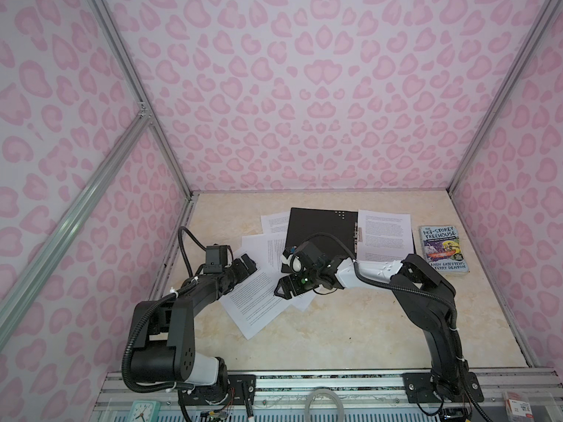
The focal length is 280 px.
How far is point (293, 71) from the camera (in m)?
0.892
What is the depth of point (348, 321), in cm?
87.0
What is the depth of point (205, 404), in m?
0.720
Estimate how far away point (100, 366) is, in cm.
75.7
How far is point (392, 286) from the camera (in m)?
0.528
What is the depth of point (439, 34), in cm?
81.2
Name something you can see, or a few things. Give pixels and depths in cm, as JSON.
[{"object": "small green clock", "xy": [140, 410], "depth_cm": 70.2}, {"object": "diagonal aluminium frame bar", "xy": [103, 174], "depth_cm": 73.2}, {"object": "printed paper sheet back", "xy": [273, 222], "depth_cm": 112.9}, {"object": "clear plastic tube loop", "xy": [311, 396], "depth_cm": 74.2}]
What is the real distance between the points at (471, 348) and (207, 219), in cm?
103.0
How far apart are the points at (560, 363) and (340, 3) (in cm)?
116.4
